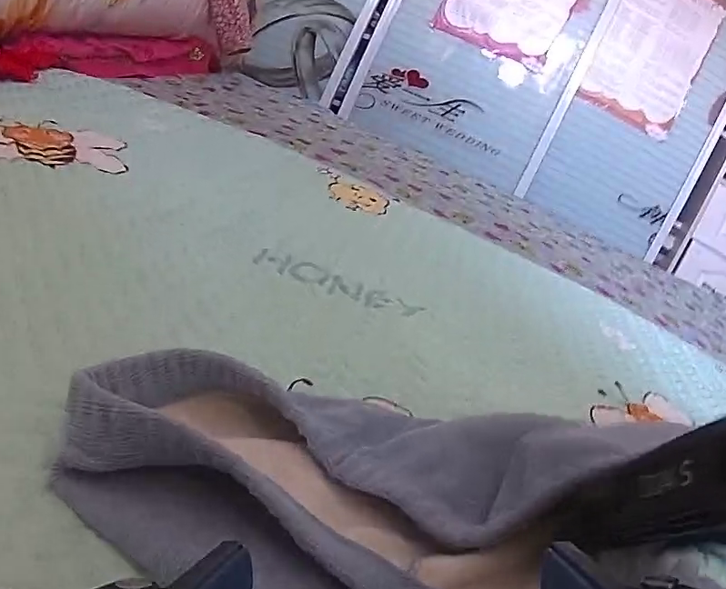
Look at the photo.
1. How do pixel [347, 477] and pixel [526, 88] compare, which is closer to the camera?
Pixel [347, 477].
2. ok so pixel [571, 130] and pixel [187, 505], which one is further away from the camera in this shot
Pixel [571, 130].
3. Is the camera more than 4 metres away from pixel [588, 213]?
No.
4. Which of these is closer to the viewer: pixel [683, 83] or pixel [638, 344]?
Pixel [638, 344].
